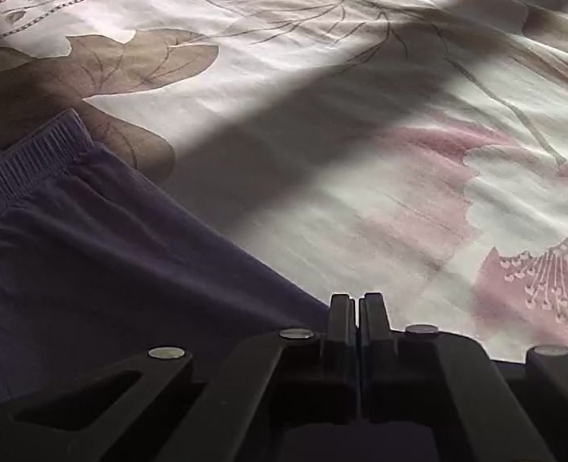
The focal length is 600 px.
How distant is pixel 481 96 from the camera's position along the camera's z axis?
36.4cm

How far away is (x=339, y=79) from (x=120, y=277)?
19.5 centimetres

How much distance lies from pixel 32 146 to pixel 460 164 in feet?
0.79

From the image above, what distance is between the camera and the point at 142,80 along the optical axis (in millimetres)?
381

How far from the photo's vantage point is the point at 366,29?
41.7 centimetres

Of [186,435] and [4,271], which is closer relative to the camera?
[186,435]

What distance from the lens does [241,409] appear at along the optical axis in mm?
76

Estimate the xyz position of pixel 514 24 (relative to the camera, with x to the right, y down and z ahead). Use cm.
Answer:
(18.0, -16.1, 42.3)

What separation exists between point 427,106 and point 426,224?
0.10 meters

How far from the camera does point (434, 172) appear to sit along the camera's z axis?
321mm

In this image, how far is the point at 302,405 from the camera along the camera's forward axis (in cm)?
9.5

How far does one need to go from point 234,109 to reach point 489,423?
0.31 metres

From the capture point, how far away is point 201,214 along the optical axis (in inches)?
11.92

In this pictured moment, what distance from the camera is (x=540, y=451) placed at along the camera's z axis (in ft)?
0.20

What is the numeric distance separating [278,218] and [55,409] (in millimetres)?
228

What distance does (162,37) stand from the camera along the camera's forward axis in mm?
418

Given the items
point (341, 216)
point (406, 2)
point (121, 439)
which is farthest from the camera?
point (406, 2)

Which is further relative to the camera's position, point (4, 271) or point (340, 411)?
point (4, 271)

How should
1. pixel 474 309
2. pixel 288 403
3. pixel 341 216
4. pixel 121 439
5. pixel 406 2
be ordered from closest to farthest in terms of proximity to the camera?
pixel 121 439
pixel 288 403
pixel 474 309
pixel 341 216
pixel 406 2

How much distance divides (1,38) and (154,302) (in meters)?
0.30

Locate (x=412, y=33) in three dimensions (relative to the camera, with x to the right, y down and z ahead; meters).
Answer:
(0.092, -0.143, 0.410)

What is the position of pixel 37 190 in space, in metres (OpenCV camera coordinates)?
(-0.135, -0.019, 0.304)

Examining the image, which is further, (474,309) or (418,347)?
(474,309)
